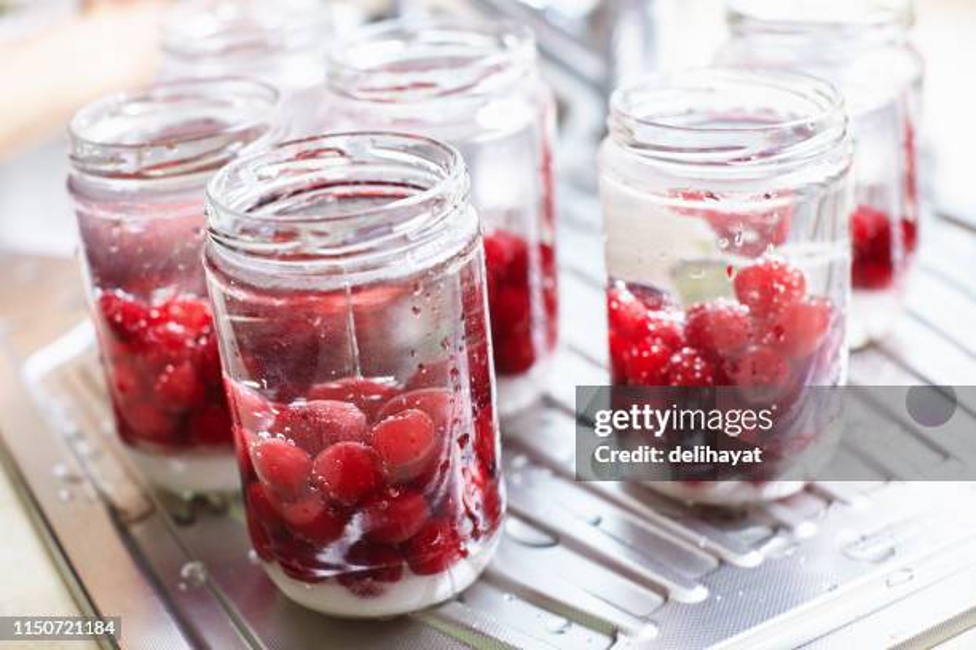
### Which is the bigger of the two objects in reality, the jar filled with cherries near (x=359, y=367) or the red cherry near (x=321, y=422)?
jar filled with cherries

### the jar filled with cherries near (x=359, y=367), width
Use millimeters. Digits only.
76

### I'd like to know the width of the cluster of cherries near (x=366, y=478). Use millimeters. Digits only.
74

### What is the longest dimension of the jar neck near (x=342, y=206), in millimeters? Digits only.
77

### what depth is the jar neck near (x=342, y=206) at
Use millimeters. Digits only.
616

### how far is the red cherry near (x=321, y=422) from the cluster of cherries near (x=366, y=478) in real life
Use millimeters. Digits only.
21

